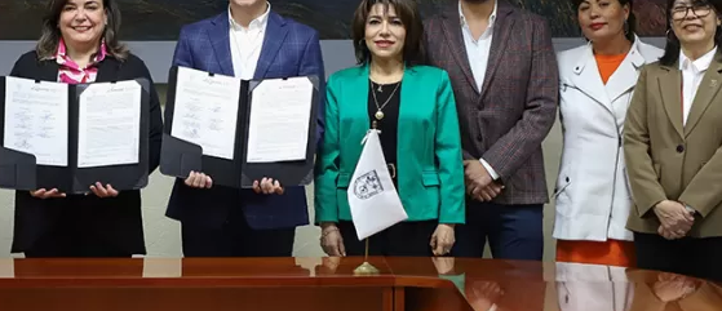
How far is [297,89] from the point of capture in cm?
366

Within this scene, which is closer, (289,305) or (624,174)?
(289,305)

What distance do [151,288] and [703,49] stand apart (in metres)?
1.98

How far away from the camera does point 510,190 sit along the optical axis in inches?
161

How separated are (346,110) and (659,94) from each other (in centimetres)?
96

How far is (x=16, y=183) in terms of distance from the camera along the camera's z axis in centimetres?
359

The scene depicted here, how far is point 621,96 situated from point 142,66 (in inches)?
60.4

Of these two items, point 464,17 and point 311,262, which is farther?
point 464,17

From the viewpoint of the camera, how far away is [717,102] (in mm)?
3976

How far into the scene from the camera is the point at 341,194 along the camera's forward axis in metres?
3.85

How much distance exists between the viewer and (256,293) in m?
3.16

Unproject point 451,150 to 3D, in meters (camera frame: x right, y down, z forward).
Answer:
(0.27, -0.02, 3.90)

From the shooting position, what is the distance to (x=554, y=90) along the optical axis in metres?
4.16

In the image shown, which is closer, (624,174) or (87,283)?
(87,283)

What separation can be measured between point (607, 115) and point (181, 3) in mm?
1586

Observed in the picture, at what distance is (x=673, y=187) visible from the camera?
13.0 feet

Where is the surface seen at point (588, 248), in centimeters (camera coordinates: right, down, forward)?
(73, 30, 419)

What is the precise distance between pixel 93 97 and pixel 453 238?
116 centimetres

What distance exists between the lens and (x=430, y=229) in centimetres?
392

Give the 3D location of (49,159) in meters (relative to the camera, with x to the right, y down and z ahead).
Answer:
(-0.90, 0.01, 3.60)

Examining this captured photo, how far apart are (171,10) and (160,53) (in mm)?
162
